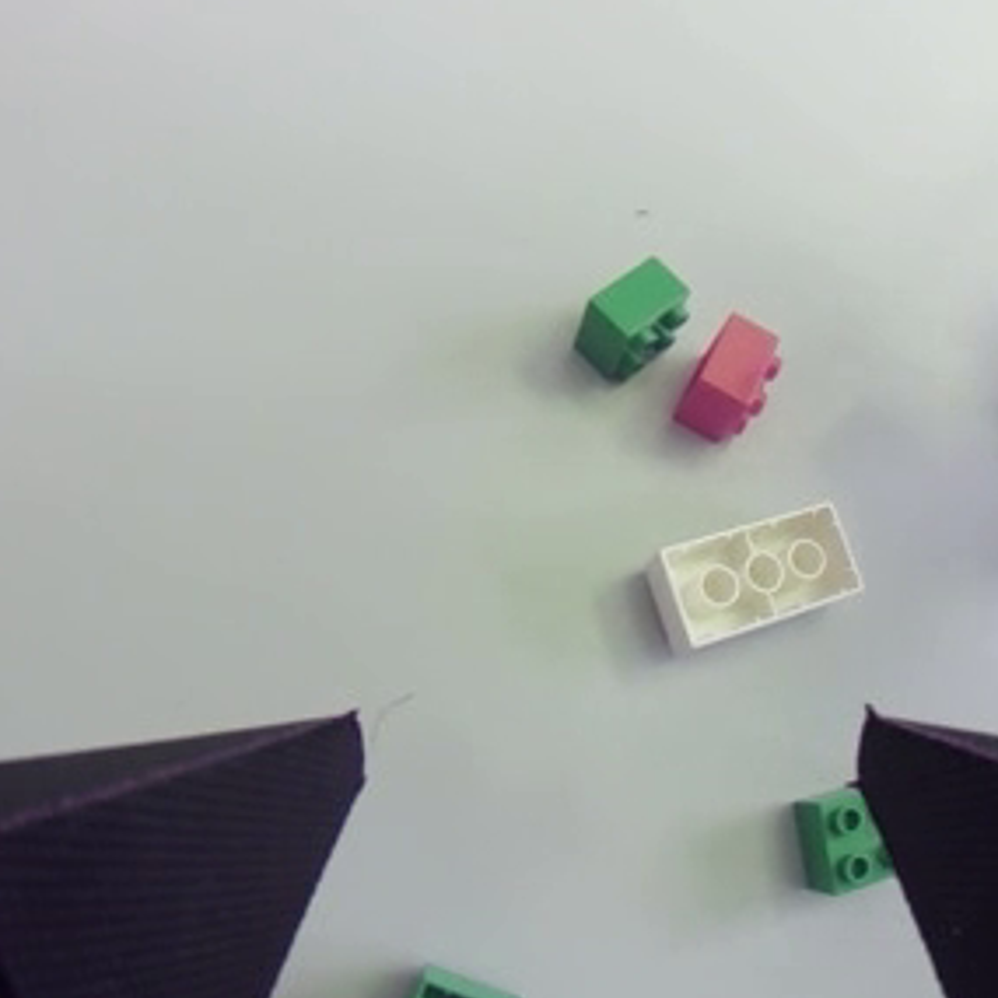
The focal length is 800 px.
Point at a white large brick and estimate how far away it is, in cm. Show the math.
Position in the image: (754, 579)
Edges: (737, 527), (770, 626)
Apparent size = sqrt((770 - 737)^2 + (626 - 527)^2) = 104 px
Actual size: about 3.3 cm
Depth = focal length * actual size / apparent size = 800 * 3.3 / 104 = 25.4 cm
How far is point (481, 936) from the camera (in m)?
0.216
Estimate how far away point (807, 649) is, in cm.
26.3
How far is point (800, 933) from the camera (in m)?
0.234
